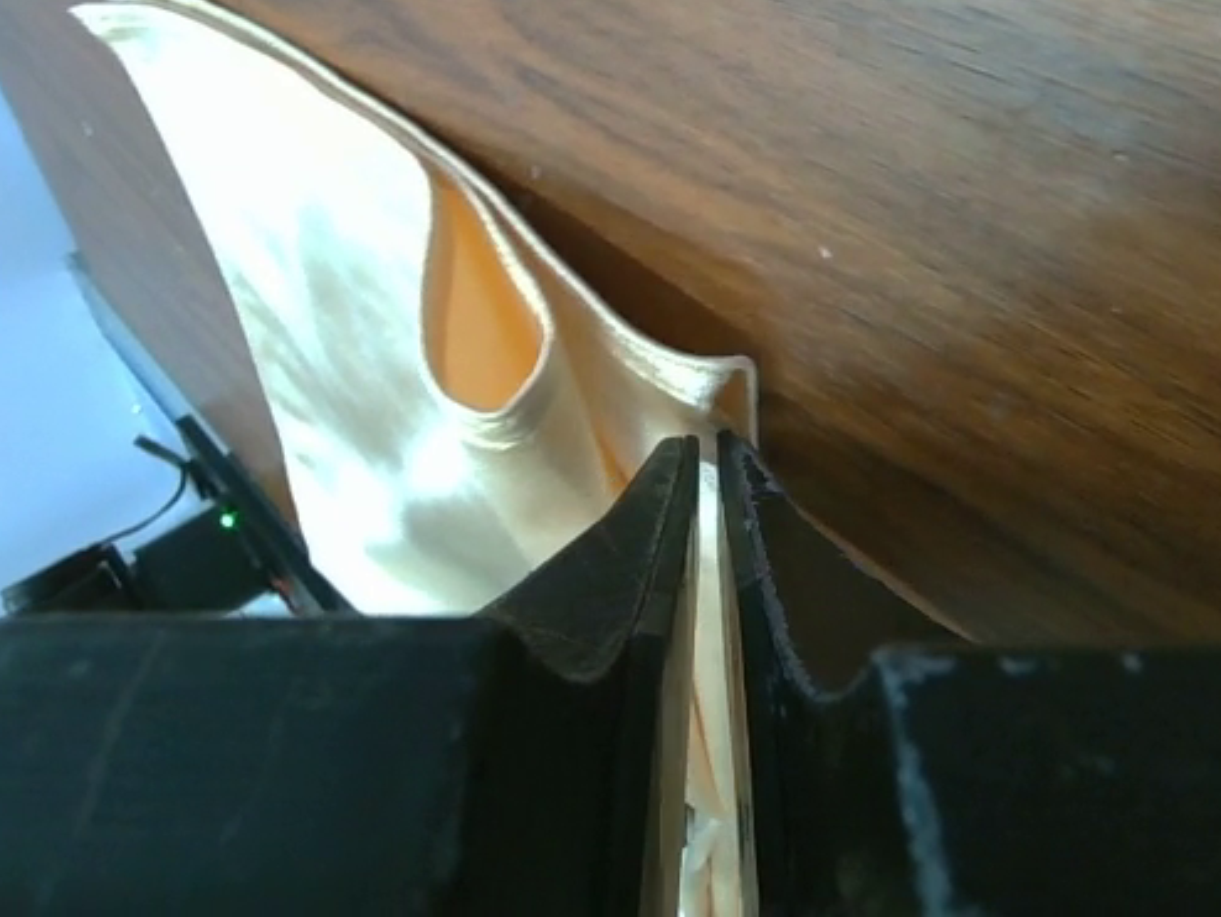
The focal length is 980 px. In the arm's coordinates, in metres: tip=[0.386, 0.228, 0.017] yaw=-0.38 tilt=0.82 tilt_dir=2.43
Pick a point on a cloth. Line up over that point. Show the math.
Cloth: pixel (465, 409)
Going straight down, the gripper lands at: (718, 446)
Error right in the picture ≈ -0.056 m
Error up in the picture ≈ -0.019 m, after correcting for the viewing angle (in raw pixels, the point is above the landing spot)
Picture right, in the arm's axes = (cos(yaw), sin(yaw)) = (cos(-0.38), sin(-0.38)) = (0.929, -0.371)
Picture up, in the arm's axes = (-sin(yaw), cos(yaw)) = (0.371, 0.929)
Move = error right · picture right + error up · picture up = -0.056 · (0.929, -0.371) + (-0.019) · (0.371, 0.929) = (-0.059, 0.003) m
Goal = tip + move = (0.386, 0.228) + (-0.059, 0.003) = (0.327, 0.231) m
Distance to move = √((-0.059)² + 0.003²) = 0.059 m
Lined up already (within 0.02 m)? 0.059 ≥ 0.02, so no
